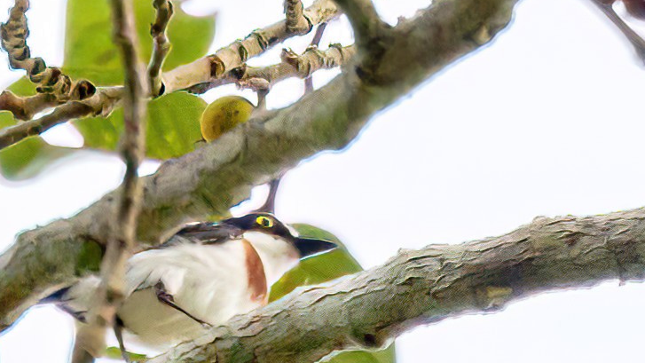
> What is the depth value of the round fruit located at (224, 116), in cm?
Approximately 41.7 cm.
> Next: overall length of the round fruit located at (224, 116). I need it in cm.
Around 1.7 cm, longest side.
